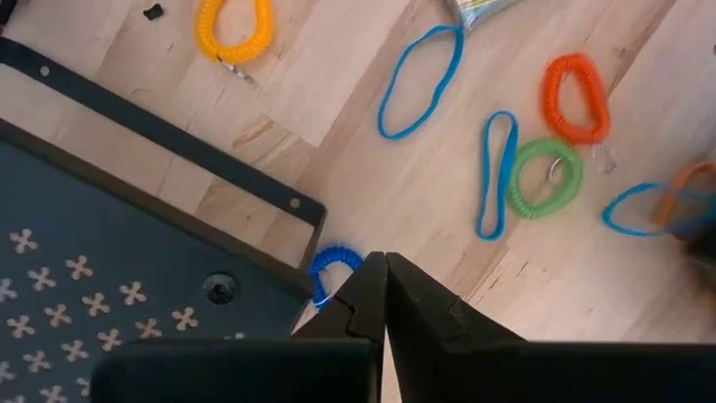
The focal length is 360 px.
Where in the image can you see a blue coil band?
[333, 266]

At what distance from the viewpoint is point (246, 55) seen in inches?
8.40

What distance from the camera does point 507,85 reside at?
22.6cm

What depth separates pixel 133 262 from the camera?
99 millimetres

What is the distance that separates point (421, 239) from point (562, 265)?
0.326 ft

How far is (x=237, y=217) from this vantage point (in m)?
0.235

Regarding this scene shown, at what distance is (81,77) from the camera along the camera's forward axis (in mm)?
219

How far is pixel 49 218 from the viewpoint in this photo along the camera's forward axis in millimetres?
97

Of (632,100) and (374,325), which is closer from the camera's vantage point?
(374,325)

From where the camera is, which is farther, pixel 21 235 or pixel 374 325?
pixel 21 235

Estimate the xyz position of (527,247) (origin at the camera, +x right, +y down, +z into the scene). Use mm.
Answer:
(116, 29, 243)

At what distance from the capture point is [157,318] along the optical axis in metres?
0.102

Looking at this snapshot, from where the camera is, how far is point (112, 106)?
22.2 cm

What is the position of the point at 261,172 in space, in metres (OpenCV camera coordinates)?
(-0.060, -0.020, 0.230)

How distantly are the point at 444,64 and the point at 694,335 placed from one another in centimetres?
26.1

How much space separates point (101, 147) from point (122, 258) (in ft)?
0.549

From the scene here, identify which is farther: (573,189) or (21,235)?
(573,189)

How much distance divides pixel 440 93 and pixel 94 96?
21.3 centimetres
